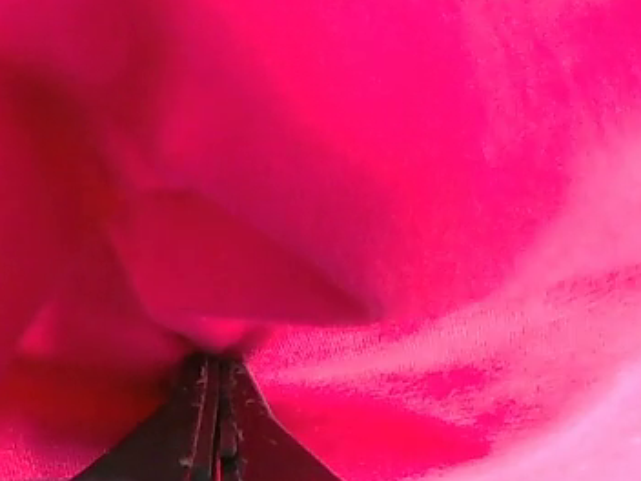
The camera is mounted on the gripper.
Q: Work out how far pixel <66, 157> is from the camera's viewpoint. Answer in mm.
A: 117 mm
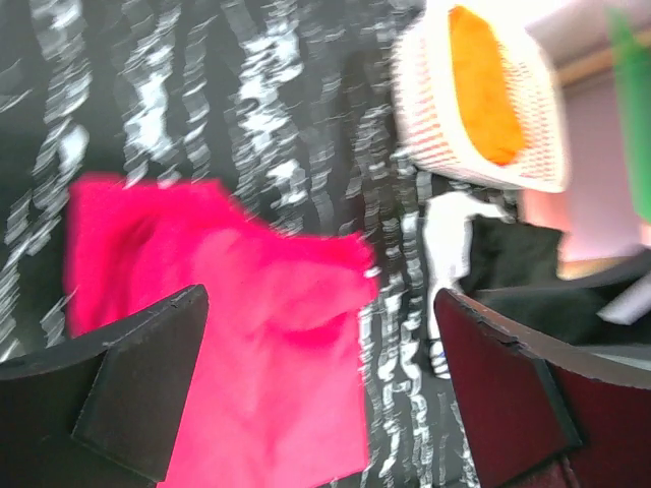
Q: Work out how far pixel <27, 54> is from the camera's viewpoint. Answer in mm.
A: 267 mm
